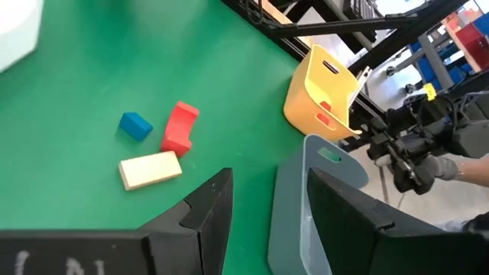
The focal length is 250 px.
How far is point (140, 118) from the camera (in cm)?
27.8
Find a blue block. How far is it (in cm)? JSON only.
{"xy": [136, 126], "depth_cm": 27.3}
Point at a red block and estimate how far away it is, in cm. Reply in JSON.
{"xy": [179, 129], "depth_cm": 30.9}
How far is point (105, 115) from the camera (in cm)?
27.4
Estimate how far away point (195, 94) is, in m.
0.37
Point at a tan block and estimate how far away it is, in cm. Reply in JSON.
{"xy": [151, 169], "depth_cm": 26.8}
